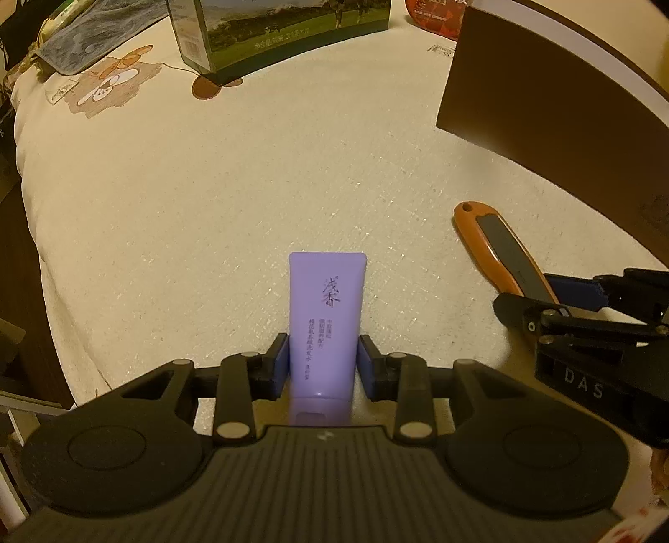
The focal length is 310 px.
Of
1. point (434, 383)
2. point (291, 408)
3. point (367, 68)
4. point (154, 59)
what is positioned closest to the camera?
point (434, 383)

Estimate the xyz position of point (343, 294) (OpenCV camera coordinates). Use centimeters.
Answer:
(0.9, 1.4, 15.5)

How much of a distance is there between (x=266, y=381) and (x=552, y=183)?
0.276 metres

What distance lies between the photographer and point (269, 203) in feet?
0.678

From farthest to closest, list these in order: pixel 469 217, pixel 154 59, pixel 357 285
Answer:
pixel 154 59 > pixel 469 217 > pixel 357 285

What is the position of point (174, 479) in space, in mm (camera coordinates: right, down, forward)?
(-28, 39, 42)

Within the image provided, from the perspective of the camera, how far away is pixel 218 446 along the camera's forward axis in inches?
2.20

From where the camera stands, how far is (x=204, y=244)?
0.635 ft

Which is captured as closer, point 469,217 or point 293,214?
point 469,217

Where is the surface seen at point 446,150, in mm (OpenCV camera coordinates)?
(100, -95, 230)

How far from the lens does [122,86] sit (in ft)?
1.021

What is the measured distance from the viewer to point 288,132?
239mm

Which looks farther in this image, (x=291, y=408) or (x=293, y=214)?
(x=293, y=214)

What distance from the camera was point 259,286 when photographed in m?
0.181

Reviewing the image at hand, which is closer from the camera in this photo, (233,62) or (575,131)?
(575,131)

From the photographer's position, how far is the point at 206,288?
0.180 metres

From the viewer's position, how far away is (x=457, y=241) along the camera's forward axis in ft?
0.630

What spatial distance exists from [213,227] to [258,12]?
23.3cm

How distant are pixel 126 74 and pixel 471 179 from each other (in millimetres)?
479

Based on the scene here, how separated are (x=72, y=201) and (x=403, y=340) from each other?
0.306 metres

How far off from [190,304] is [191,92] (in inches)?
9.61

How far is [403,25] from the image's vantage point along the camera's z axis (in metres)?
0.365

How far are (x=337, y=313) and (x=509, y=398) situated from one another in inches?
3.69
